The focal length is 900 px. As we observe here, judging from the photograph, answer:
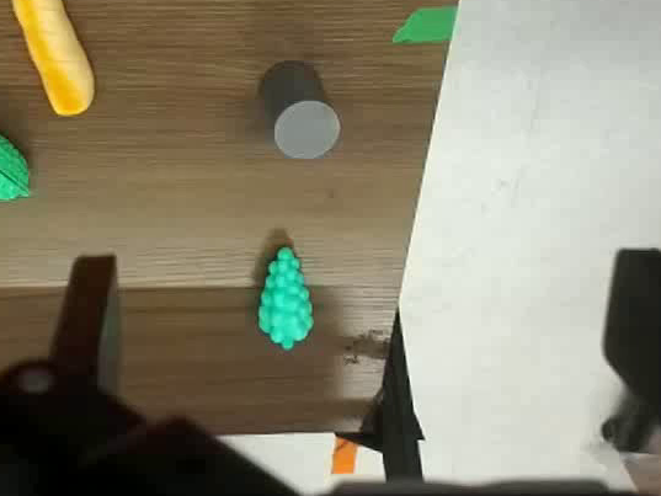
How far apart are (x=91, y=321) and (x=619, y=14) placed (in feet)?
4.54

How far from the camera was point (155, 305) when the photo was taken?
0.72 meters

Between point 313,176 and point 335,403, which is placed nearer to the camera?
point 313,176

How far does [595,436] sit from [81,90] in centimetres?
159.6

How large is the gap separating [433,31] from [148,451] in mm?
571

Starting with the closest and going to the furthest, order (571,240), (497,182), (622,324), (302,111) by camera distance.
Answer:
1. (622,324)
2. (302,111)
3. (497,182)
4. (571,240)

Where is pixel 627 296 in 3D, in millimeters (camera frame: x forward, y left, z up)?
(165, -50, -8)

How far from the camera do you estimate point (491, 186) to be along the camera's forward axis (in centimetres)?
152.2

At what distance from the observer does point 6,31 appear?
0.57 m

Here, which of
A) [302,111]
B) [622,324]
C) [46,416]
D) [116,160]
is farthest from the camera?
[116,160]

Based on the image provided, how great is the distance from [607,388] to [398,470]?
1.20m

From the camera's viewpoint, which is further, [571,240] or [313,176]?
[571,240]

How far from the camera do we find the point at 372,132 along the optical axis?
666mm

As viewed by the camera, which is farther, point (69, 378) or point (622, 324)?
point (622, 324)

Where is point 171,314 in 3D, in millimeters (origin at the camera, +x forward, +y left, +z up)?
(725, 129, -54)

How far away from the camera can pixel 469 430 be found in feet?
6.14

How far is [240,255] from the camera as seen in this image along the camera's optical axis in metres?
0.70

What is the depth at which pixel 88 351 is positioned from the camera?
0.12 metres

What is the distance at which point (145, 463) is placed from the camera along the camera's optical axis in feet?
0.30

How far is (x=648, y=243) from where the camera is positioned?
5.436ft

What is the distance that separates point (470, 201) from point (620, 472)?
2.561ft

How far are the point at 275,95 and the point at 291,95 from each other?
19 millimetres

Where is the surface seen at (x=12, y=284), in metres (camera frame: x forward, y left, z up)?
(0.675, 0.245, -0.029)
